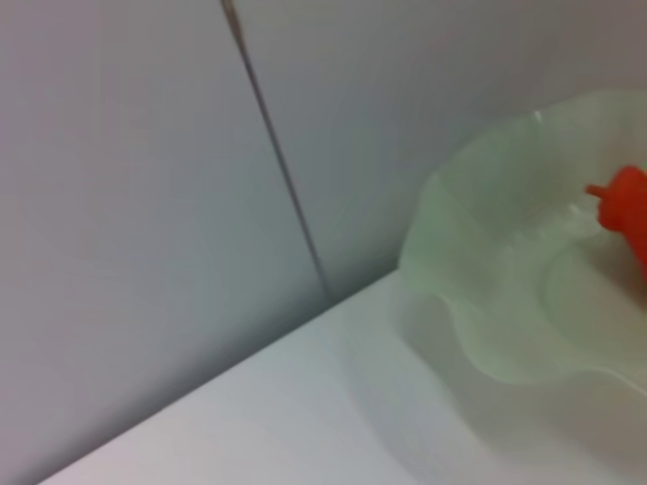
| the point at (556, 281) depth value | 33.1 cm |
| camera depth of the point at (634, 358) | 28.7 cm |
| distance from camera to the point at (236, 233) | 33.1 cm |
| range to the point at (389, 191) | 35.7 cm |
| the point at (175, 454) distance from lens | 31.7 cm |
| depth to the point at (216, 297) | 34.7 cm |
